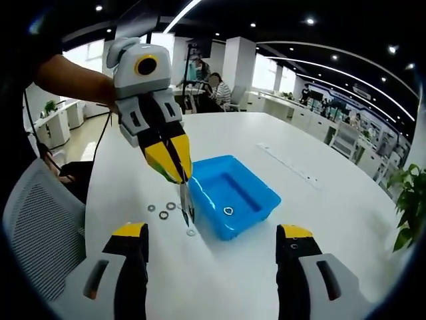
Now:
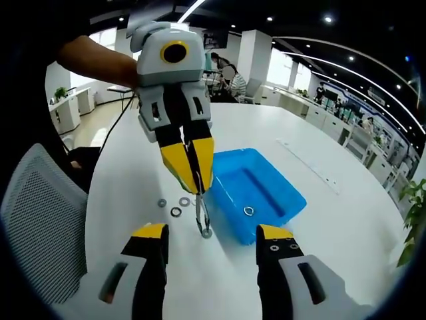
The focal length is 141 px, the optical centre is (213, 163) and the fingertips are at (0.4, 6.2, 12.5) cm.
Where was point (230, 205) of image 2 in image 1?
[211, 207]
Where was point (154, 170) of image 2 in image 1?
[144, 180]
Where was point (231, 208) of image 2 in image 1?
[212, 209]
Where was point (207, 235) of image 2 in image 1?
[191, 233]
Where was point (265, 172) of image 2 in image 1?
[243, 175]
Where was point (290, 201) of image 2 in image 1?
[266, 199]
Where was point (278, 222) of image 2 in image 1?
[256, 219]
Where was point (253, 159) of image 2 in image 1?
[232, 164]
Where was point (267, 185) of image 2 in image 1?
[244, 186]
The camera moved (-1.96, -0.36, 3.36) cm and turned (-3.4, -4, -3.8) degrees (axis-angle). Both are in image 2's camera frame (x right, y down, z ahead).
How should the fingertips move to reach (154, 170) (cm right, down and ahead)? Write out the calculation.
In image 1: (144, 180)
Lens distortion: small
Corrected for the turn = (144, 180) rotated by (3.4, 4, 3.8) degrees = (155, 167)
Disparity in y = 167 - 170 = -3 px, too small to triangulate
Depth by eye ~ 28.1 cm
Right of the camera ~ -12.6 cm
Down from the camera ~ 1.5 cm
Offset = (right, down, depth) - fingertips = (-12.6, 1.5, 28.1) - (0.4, 6.2, 12.5) = (-13.0, -4.7, 15.6) cm
If I closed now, would that point be between the fingertips? no
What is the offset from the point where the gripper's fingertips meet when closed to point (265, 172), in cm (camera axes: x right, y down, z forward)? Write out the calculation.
In image 1: (243, 175)
Lens distortion: too large to triangulate
Depth by eye ~ 26.7 cm
Right of the camera ~ 10.4 cm
Down from the camera ~ 1.8 cm
Offset = (right, down, depth) - fingertips = (10.4, 1.8, 26.7) - (0.4, 6.2, 12.5) = (10.0, -4.4, 14.2) cm
If I closed now, would that point be between the fingertips? no
